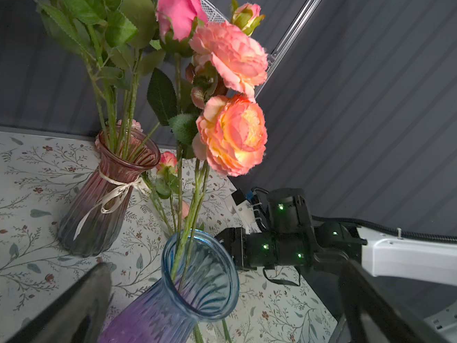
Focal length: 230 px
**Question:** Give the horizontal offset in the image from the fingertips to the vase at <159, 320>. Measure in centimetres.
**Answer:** Left by 7.1 centimetres.

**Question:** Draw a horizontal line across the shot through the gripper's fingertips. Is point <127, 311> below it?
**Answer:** Yes.

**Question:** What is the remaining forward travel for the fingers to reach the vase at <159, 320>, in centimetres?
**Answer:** 8.7 centimetres.

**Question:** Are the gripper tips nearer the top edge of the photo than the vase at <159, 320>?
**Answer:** Yes.

